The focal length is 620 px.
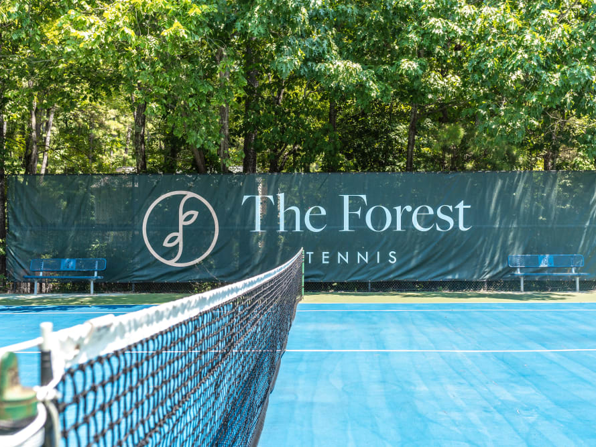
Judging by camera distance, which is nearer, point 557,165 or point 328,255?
point 328,255

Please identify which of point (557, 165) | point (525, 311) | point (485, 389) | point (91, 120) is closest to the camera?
point (485, 389)

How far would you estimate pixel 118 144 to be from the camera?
2297 centimetres

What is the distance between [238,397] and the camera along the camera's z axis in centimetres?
405

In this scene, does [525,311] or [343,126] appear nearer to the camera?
[525,311]

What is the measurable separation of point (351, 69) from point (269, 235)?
3.81m

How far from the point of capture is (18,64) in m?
12.6

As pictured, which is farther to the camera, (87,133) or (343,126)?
(87,133)

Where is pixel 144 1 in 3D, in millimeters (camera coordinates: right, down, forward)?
(-2547, -3682, 10268)

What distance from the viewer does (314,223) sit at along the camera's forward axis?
13178 mm

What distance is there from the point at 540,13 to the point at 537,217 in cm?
411

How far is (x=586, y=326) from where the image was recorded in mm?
9072

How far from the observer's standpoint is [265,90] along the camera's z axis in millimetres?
17304

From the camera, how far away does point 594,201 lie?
1303cm

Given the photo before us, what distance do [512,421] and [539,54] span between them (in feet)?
28.7

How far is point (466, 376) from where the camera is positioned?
616 centimetres

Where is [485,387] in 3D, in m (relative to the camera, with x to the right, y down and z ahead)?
(1.75, 1.53, 5.76)

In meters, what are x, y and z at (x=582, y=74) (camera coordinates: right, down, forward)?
(5.26, -2.75, 11.37)

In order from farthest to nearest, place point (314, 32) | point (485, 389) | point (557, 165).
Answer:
1. point (557, 165)
2. point (314, 32)
3. point (485, 389)

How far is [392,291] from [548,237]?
3470mm

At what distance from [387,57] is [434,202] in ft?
10.9

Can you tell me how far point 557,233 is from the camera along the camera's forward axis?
42.8 ft

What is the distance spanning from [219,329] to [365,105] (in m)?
10.1
